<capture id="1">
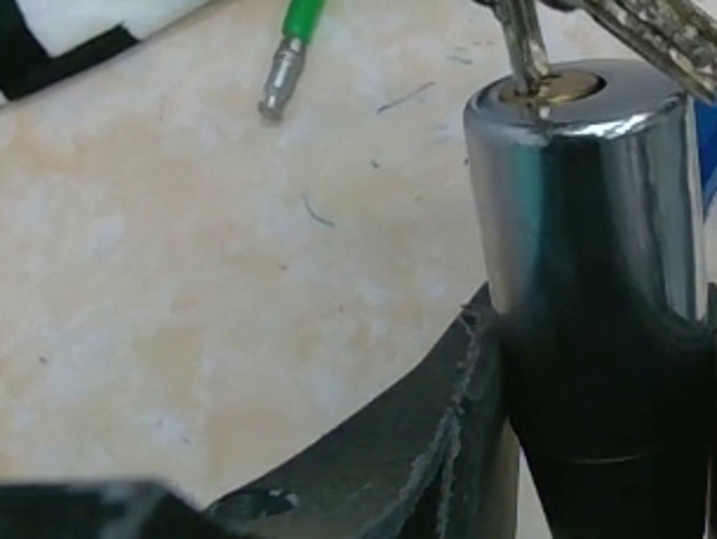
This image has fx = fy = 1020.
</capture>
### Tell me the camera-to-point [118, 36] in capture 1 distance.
~43.9 cm.

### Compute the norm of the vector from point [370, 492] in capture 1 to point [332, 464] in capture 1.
~0.9 cm.

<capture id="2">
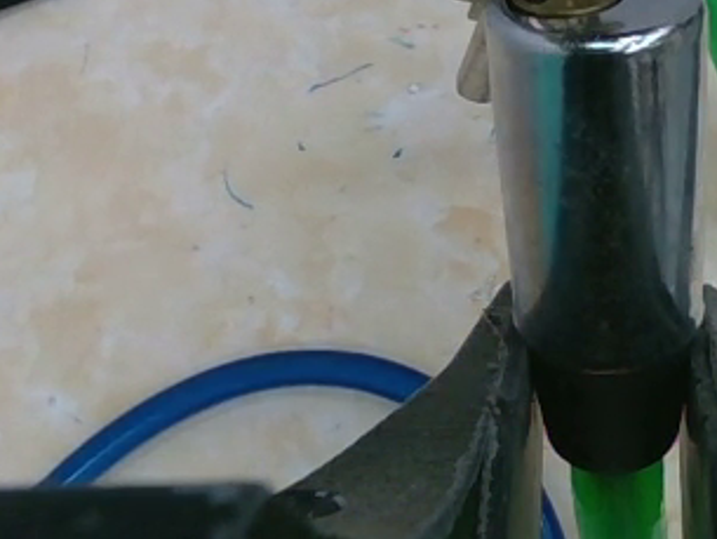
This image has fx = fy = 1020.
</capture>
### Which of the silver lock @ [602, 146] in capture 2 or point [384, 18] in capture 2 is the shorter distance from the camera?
The silver lock @ [602, 146] in capture 2.

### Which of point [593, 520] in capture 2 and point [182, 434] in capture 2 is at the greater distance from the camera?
Point [182, 434] in capture 2.

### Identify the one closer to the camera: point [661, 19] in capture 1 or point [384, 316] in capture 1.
Point [661, 19] in capture 1.

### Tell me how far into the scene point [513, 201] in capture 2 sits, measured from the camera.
~10.1 cm.

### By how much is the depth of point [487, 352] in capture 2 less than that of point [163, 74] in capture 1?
32.1 cm.

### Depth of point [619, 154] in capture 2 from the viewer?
~9.1 cm.

